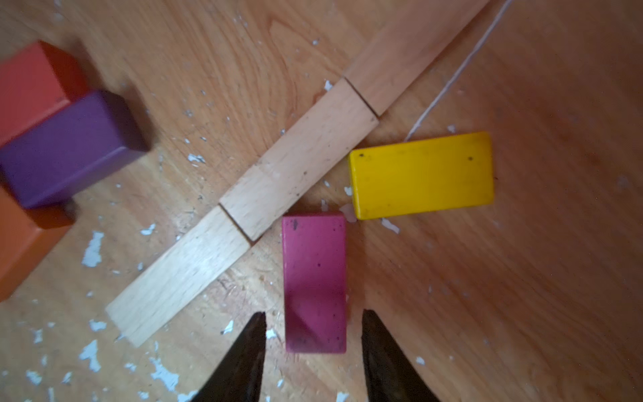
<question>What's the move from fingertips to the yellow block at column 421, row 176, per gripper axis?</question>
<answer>4.7 centimeters right, then 5.1 centimeters up, then 3.1 centimeters forward</answer>
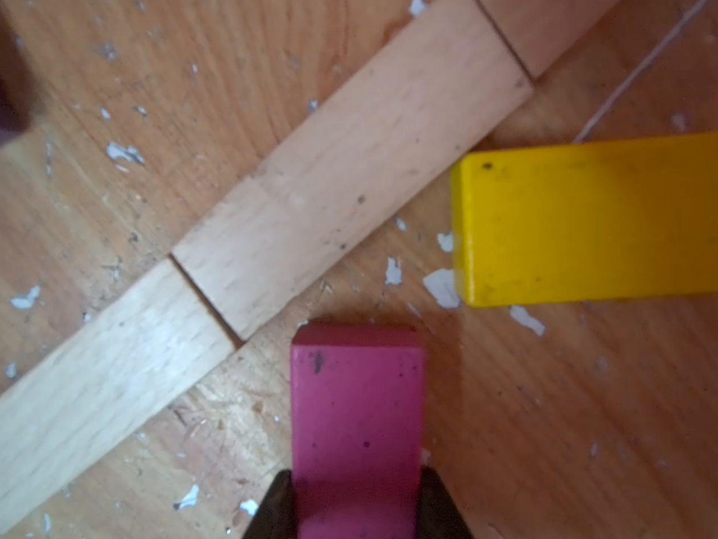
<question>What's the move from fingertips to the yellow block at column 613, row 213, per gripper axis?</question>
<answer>5.1 centimeters right, then 6.4 centimeters up, then 1.1 centimeters forward</answer>
